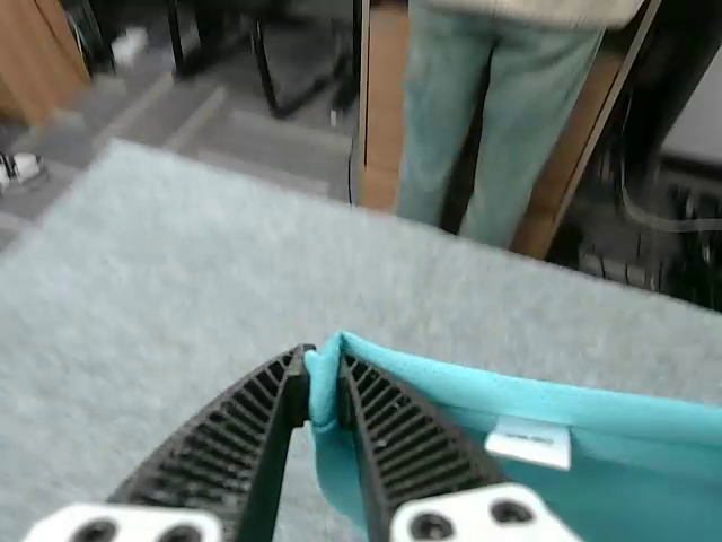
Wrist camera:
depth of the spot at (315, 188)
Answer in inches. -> Approximately 69.6 inches.
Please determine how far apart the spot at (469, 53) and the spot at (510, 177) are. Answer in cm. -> Approximately 27.2 centimeters.
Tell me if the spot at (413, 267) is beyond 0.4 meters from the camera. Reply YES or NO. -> YES.
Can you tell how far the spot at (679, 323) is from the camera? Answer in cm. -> Approximately 48.3 centimeters.
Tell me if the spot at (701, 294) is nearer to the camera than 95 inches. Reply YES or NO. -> YES.
